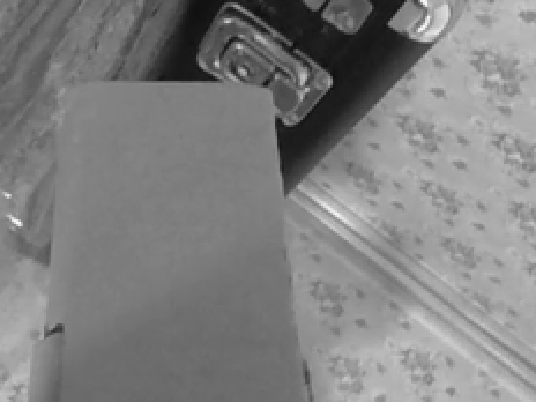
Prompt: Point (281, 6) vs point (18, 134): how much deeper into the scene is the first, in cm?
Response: 5.6 cm

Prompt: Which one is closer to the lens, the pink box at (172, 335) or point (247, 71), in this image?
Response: the pink box at (172, 335)

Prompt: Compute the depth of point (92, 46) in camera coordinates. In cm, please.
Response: 17.2 cm

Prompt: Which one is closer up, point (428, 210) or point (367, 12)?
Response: point (367, 12)

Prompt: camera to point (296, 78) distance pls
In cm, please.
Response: 22.9 cm

